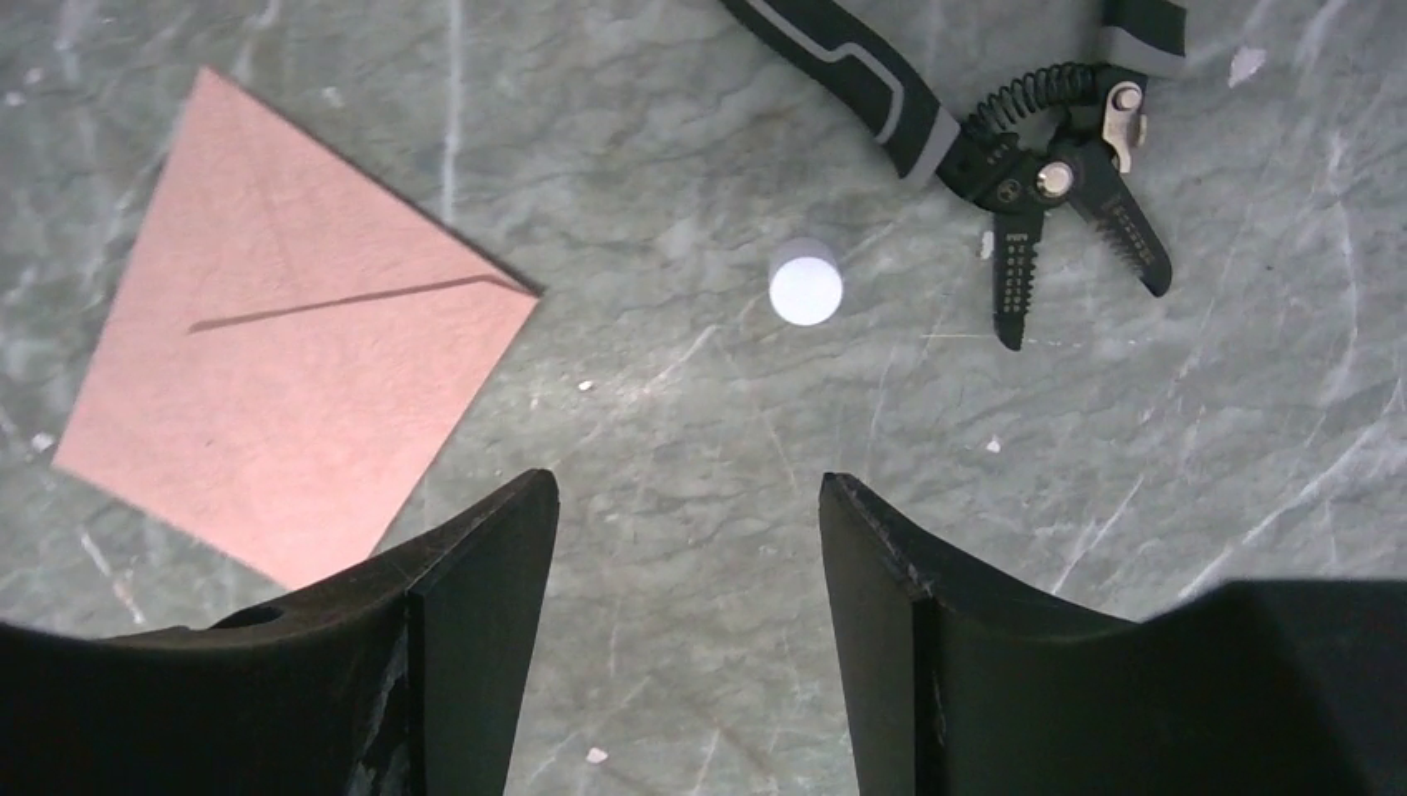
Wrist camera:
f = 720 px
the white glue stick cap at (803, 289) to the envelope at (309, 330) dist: 15.8 cm.
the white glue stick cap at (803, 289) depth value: 19.5 cm.
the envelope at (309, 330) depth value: 22.9 cm.
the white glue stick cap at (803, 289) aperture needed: 1.9 cm.
